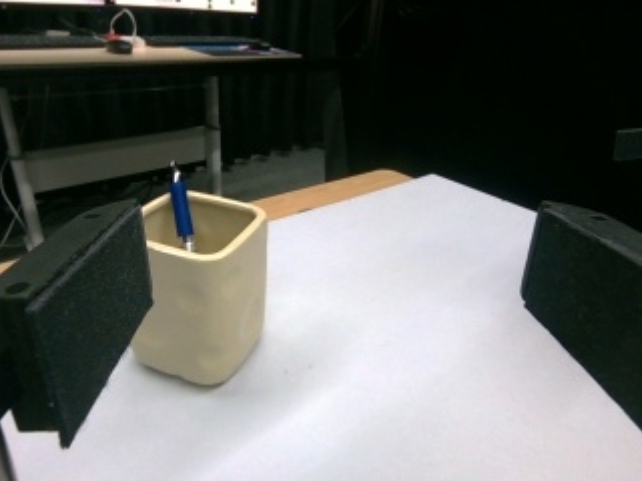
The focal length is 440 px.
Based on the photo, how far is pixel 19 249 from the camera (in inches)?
64.04

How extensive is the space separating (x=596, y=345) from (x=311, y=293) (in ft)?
1.10

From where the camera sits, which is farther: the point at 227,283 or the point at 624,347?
the point at 227,283

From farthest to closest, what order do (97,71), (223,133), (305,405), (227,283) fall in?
(223,133) > (97,71) > (305,405) > (227,283)

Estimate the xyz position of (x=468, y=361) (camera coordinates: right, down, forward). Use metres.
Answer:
(0.115, 0.095, 0.344)

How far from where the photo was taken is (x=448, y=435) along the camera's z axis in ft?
0.92

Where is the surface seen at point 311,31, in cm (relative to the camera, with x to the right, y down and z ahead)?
(-5.4, -120.3, 249.2)

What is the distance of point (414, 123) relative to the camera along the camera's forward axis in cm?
148.8

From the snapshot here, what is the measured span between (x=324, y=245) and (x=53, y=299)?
0.43 meters

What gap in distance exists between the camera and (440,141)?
1407 millimetres

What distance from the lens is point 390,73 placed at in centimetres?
150.5

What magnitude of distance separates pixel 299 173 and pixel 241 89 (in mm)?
566

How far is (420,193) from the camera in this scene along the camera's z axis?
0.66 metres

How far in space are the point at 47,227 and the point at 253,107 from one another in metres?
1.25

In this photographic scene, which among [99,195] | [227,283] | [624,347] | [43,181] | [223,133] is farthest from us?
[223,133]

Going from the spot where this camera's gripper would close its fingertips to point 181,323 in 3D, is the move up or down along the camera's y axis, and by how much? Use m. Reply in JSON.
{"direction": "down", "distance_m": 0.050}

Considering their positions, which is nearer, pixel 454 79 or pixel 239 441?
pixel 239 441

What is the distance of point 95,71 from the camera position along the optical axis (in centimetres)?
99.2

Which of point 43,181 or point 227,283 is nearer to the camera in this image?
point 227,283

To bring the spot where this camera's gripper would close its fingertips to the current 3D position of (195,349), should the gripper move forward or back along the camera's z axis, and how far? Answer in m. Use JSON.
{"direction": "forward", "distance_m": 0.164}

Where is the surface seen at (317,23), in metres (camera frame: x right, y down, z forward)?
(-0.019, -1.239, 2.474)

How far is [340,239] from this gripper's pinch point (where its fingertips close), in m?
0.40

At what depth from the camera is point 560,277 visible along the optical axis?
0.291ft

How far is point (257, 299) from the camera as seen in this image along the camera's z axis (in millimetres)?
309

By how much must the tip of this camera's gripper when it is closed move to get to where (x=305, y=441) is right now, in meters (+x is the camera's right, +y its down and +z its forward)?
(-0.015, 0.123, 0.157)

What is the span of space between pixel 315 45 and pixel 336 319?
96.86 inches

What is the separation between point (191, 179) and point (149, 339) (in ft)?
7.03
